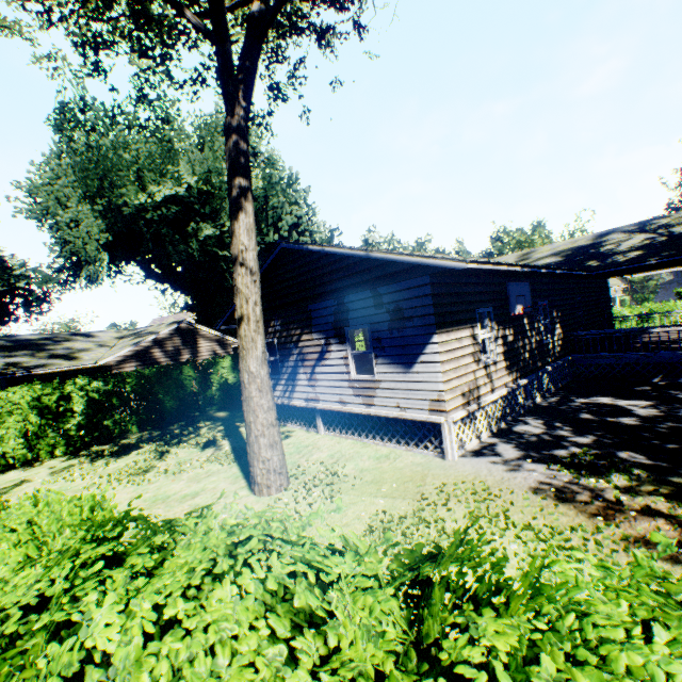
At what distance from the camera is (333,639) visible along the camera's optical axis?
1.55m

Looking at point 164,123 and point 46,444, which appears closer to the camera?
point 46,444

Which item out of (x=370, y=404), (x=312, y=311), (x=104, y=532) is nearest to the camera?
(x=104, y=532)

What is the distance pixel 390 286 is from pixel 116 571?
7812 millimetres

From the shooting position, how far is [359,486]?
7535mm

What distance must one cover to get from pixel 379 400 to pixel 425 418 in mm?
1587

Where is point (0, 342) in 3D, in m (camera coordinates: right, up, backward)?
(-18.24, -0.09, -18.27)

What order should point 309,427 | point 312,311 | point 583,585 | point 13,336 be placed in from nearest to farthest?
point 583,585, point 312,311, point 309,427, point 13,336

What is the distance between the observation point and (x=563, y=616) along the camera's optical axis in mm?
1432

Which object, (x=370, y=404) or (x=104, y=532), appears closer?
(x=104, y=532)

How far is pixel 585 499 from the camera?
232 inches

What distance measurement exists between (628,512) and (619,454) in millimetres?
2482

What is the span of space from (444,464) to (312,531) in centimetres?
362

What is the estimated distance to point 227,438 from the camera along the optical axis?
514 inches

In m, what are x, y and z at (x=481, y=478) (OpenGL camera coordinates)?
(2.92, -2.88, -7.11)

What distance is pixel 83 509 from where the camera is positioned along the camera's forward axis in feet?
9.75

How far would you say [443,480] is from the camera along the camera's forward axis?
729 centimetres

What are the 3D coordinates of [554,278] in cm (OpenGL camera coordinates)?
(900, 263, -1436)

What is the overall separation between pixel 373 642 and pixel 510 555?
4.35 meters

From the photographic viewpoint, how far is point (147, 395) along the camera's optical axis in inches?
638

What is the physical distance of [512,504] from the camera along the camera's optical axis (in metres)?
6.00

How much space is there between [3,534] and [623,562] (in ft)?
21.3
